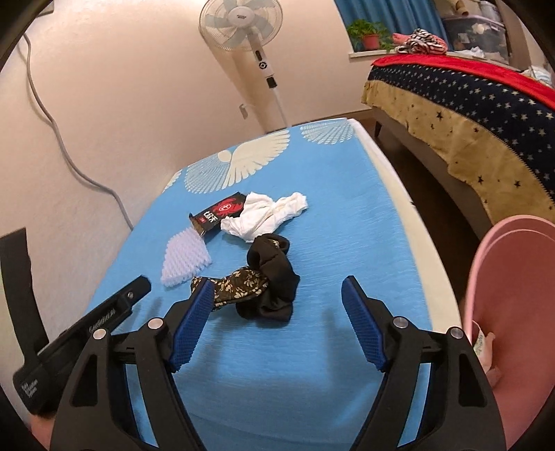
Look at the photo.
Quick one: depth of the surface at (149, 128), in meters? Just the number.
0.448
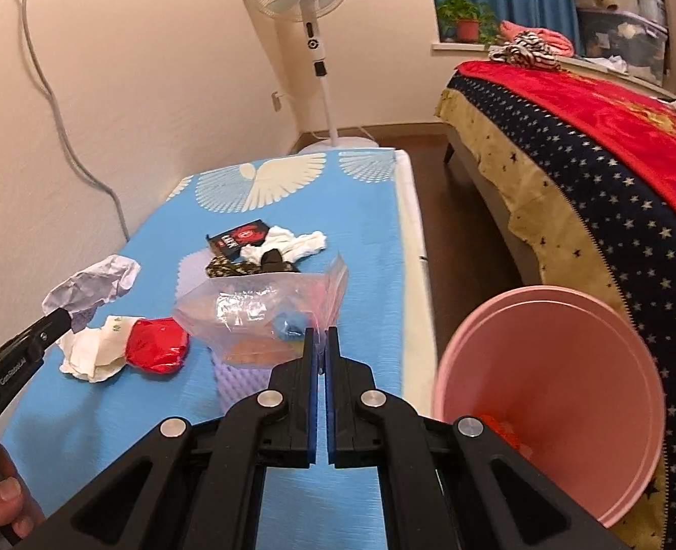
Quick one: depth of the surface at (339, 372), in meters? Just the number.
0.093
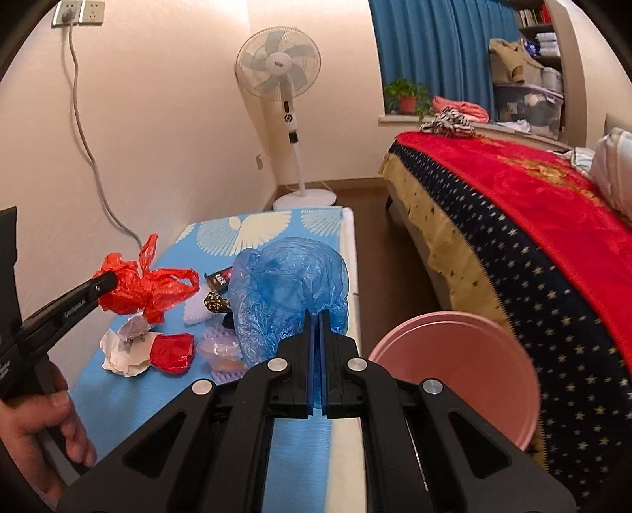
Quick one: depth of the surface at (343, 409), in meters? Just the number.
0.064
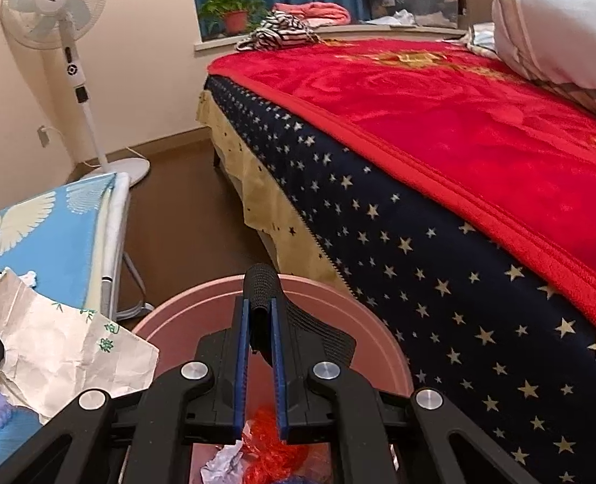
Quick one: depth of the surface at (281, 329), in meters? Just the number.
0.098
